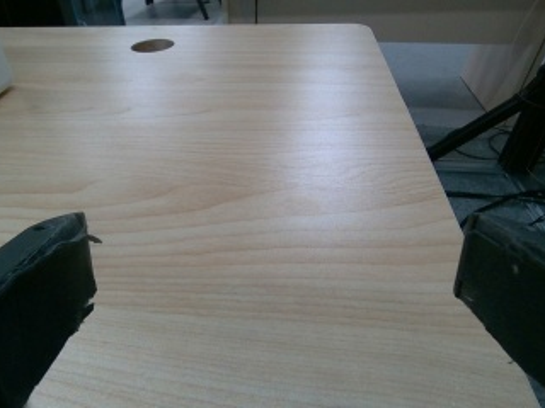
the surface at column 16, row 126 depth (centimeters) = 26.5
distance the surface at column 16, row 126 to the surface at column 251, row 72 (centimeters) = 20.3
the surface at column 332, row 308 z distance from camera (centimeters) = 14.8
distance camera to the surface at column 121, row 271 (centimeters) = 16.1
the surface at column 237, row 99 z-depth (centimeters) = 30.0
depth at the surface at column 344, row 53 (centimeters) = 38.3
